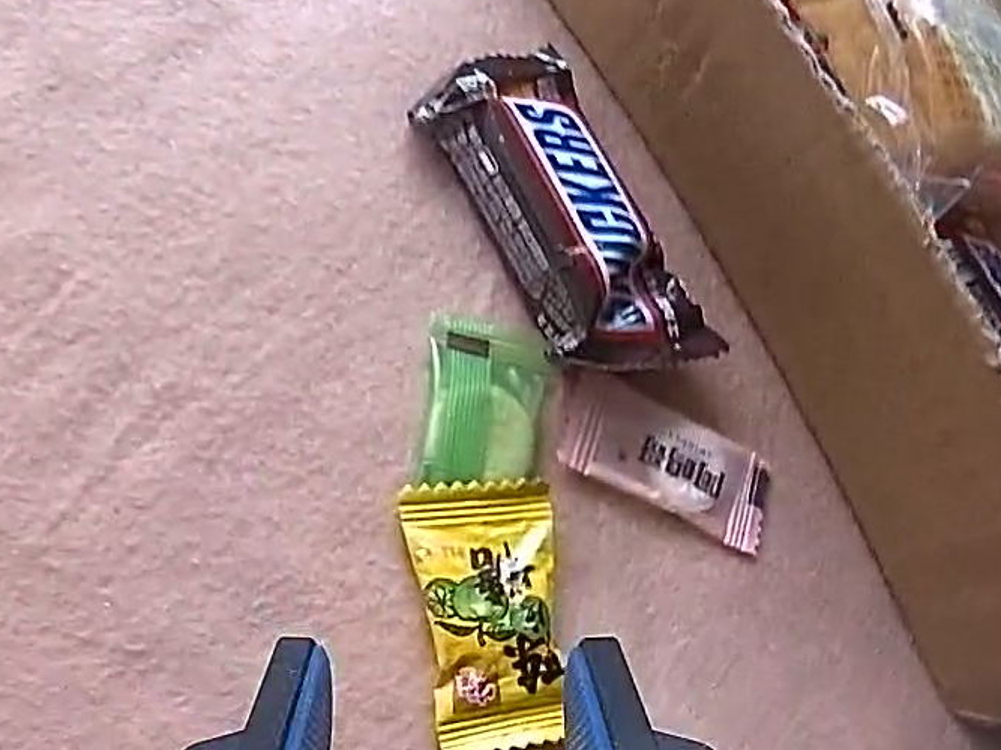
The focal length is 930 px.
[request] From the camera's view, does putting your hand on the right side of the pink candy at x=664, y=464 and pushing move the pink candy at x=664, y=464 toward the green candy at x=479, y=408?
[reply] yes
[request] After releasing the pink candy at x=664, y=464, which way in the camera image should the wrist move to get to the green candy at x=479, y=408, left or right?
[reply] left
